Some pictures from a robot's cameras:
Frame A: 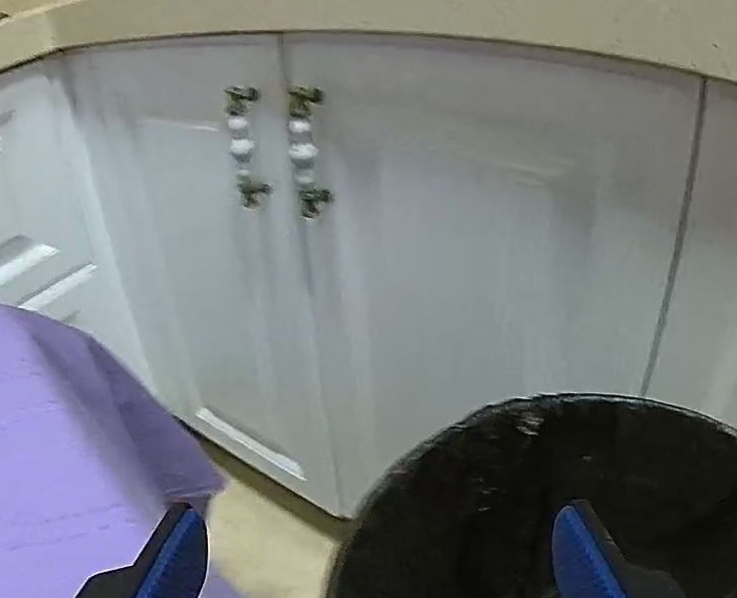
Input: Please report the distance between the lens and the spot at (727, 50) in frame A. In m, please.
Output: 0.28 m
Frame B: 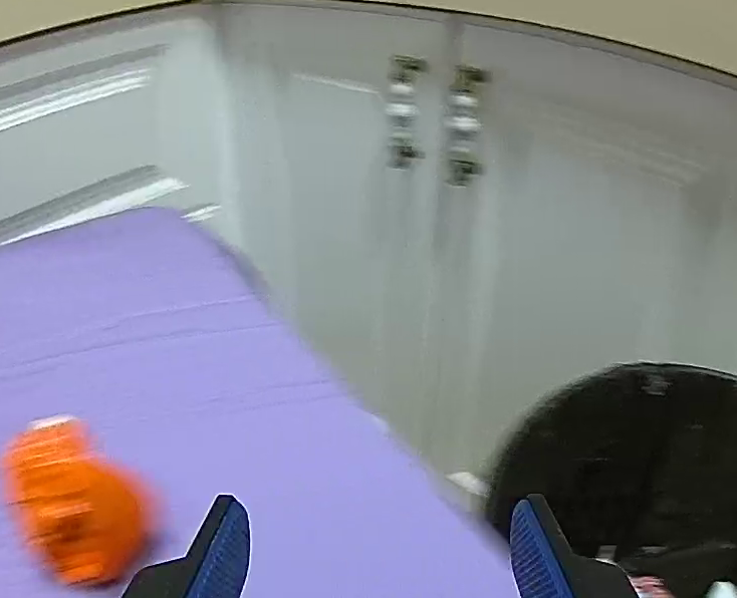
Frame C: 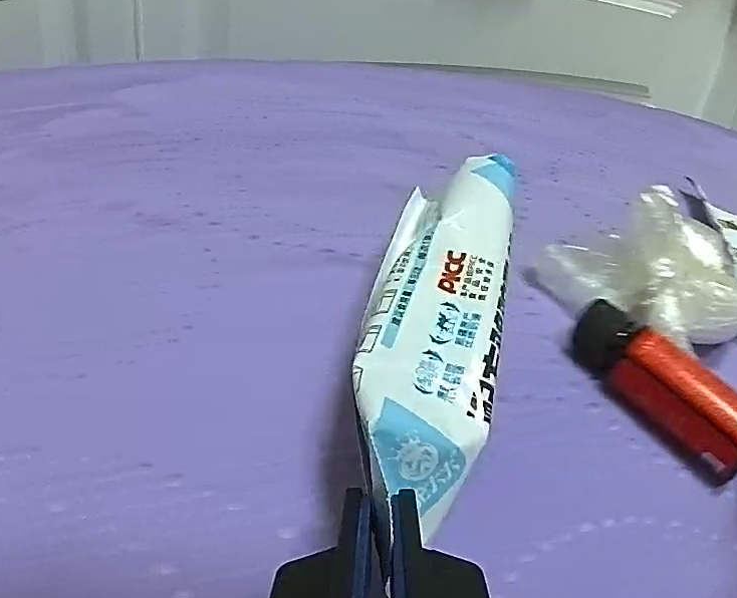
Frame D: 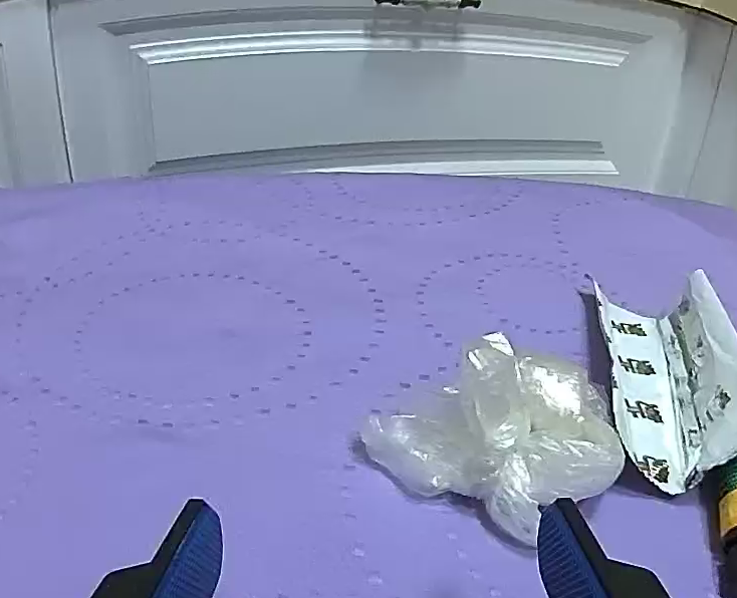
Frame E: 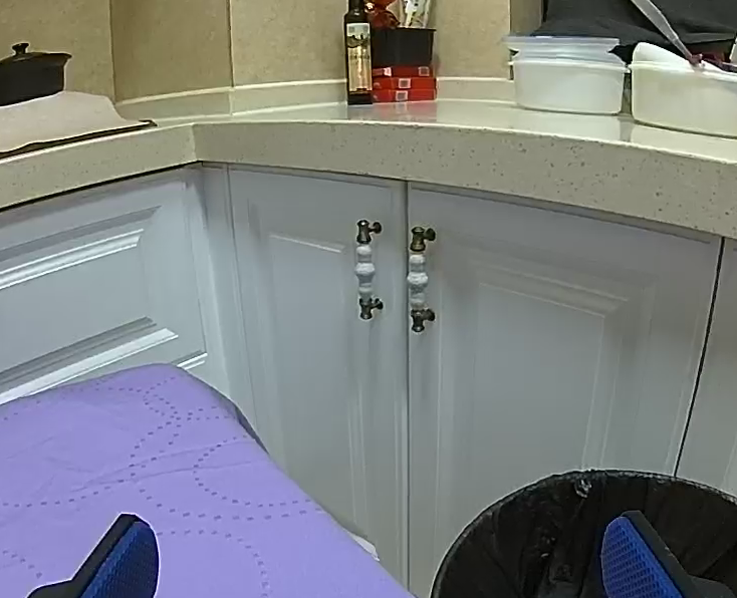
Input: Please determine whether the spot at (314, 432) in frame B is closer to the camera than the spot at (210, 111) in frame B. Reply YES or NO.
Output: YES
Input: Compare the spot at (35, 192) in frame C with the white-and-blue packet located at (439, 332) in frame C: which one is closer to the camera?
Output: the white-and-blue packet located at (439, 332) in frame C
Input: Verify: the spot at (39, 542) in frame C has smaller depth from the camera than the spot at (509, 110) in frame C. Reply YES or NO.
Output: YES
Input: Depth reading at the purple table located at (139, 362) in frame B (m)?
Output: 0.27 m
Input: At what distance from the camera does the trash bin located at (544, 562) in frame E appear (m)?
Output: 0.45 m
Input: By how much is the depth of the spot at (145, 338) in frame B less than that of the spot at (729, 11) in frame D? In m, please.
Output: 0.37 m
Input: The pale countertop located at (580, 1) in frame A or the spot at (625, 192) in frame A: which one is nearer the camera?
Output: the pale countertop located at (580, 1) in frame A
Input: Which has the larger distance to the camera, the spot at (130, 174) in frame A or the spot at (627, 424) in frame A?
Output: the spot at (130, 174) in frame A
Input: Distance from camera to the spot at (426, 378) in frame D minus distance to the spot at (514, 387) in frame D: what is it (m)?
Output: 0.06 m
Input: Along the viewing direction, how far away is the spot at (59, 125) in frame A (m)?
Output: 0.74 m
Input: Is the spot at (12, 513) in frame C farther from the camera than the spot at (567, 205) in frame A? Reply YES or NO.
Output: NO
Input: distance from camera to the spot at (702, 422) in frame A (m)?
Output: 0.32 m
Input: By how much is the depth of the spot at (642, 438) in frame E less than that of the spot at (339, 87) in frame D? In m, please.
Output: 0.11 m
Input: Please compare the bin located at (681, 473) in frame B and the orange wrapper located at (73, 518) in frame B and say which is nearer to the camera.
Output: the orange wrapper
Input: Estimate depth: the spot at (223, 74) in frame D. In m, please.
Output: 0.62 m
